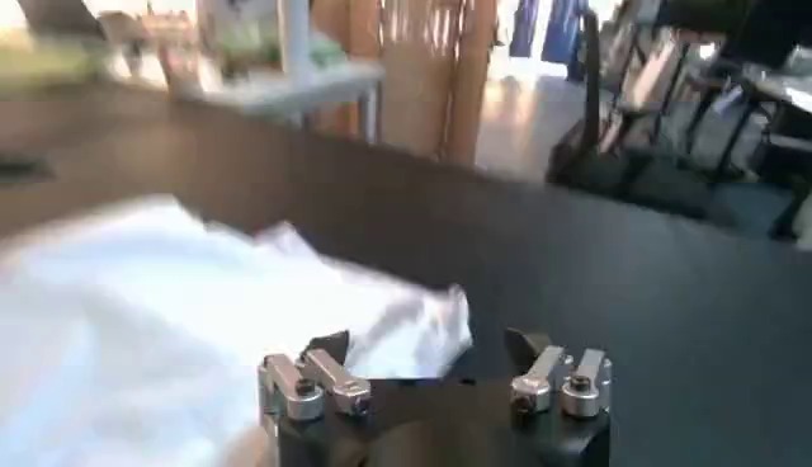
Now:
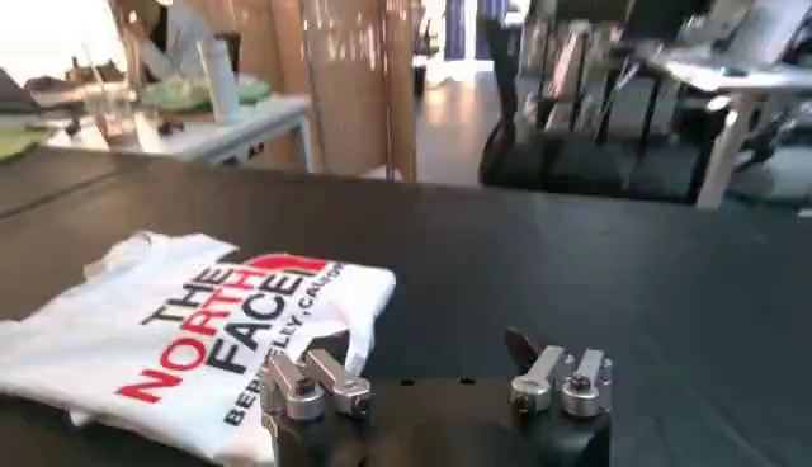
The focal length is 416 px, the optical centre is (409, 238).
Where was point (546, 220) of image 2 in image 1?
[695, 261]
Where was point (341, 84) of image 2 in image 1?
[407, 62]
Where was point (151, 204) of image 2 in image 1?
[207, 156]
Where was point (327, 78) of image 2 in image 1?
[395, 53]
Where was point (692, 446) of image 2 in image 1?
out of view
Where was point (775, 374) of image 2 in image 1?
out of view
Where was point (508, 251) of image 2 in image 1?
[653, 297]
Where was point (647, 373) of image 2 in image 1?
out of view
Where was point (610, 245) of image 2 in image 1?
[794, 314]
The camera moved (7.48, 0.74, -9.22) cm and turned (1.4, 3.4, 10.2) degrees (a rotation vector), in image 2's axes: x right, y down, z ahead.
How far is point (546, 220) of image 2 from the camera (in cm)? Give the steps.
Match in image 1: (695, 261)
Lens distortion: small
Corrected for the turn = (695, 261) rotated by (-1.4, -3.4, -10.2) degrees = (661, 223)
Disparity in x = 661 − 546 = 115 px
Pixels from centre = 661 − 409 = 252 px
Depth = (focal length × move right − pixels from centre × move ahead) ÷ disparity = (416 × 7.48 − 252 × (-9.22)) ÷ 115 = (3111.68 − (-2323.44)) ÷ 115 = 5435.12 ÷ 115 = 47.3 cm
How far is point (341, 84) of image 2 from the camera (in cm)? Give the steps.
Match in image 1: (407, 62)
Lens distortion: small
Corrected for the turn = (407, 62) rotated by (-1.4, -3.4, -10.2) degrees = (352, 78)
Disparity in x = 352 − 341 = 11 px
Pixels from centre = 352 − 409 = -57 px
Depth = (focal length × move right − pixels from centre × move ahead) ÷ disparity = (416 × 7.48 − (-57) × (-9.22)) ÷ 11 = (3111.68 − 525.54) ÷ 11 = 2586.14 ÷ 11 = 235.1 cm
